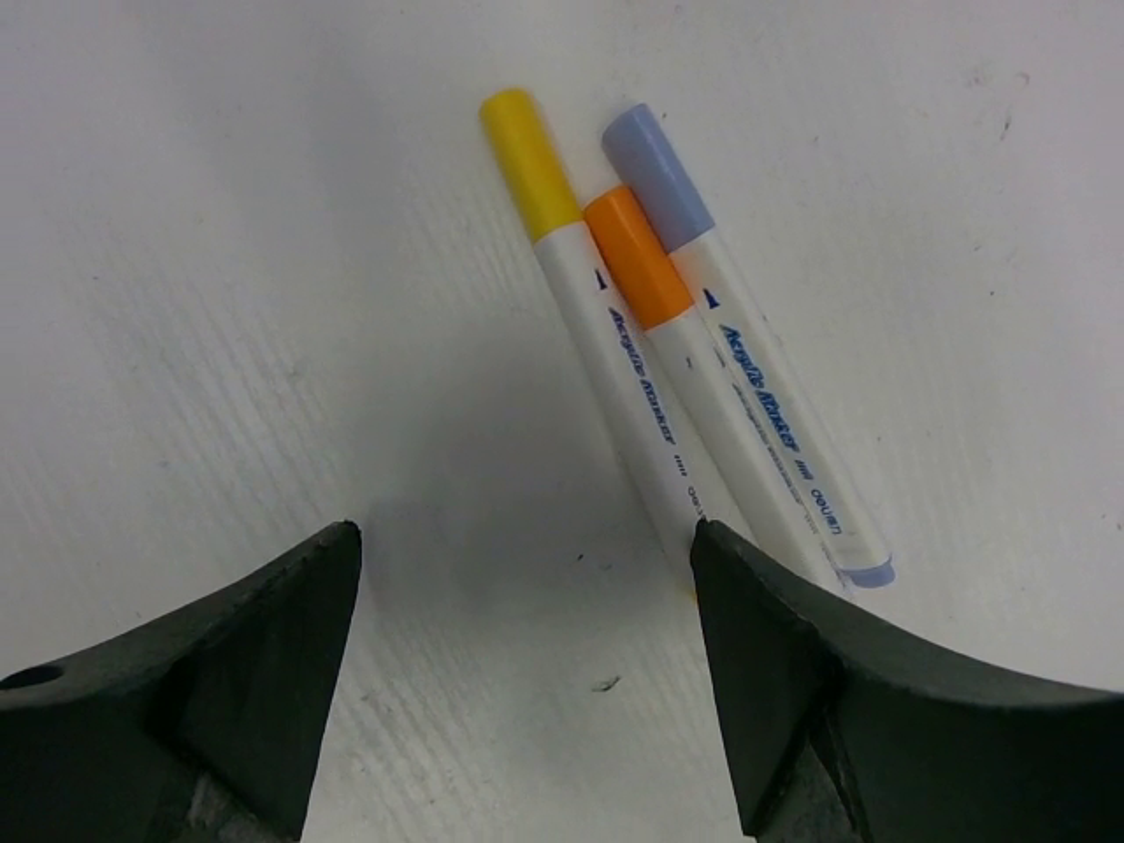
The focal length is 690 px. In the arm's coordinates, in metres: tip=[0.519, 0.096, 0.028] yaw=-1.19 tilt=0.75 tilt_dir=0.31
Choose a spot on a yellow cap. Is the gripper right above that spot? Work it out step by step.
Yellow cap: pixel (545, 197)
Going straight down, the gripper lands at: (533, 527)
Gap right in the image ~ 0.002 m
Gap up in the image ~ 0.072 m
Image right, in the arm's axes = (cos(yaw), sin(yaw)) = (cos(-1.19), sin(-1.19)) = (0.372, -0.928)
Image up, in the arm's axes = (-sin(yaw), cos(yaw)) = (0.928, 0.372)
Move = gap right * image right + gap up * image up = 0.002 * (0.372, -0.928) + 0.072 * (0.928, 0.372) = (0.068, 0.025) m
Goal = tip + move = (0.519, 0.096) + (0.068, 0.025) = (0.587, 0.121) m
Length of the move = sqrt(0.068**2 + 0.025**2) = 0.072 m
Lined up (within 0.02 m)? 0.072 >= 0.02, so no
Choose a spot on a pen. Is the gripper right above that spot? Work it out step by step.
Pen: pixel (634, 141)
Going straight down, the gripper lands at: (533, 527)
Gap right in the image ~ 0.021 m
Gap up in the image ~ 0.085 m
Image right, in the arm's axes = (cos(yaw), sin(yaw)) = (cos(-1.19), sin(-1.19)) = (0.372, -0.928)
Image up, in the arm's axes = (-sin(yaw), cos(yaw)) = (0.928, 0.372)
Move = gap right * image right + gap up * image up = 0.021 * (0.372, -0.928) + 0.085 * (0.928, 0.372) = (0.087, 0.012) m
Goal = tip + move = (0.519, 0.096) + (0.087, 0.012) = (0.606, 0.108) m
Length of the move = sqrt(0.087**2 + 0.012**2) = 0.088 m
Lined up (within 0.02 m)? 0.088 >= 0.02, so no
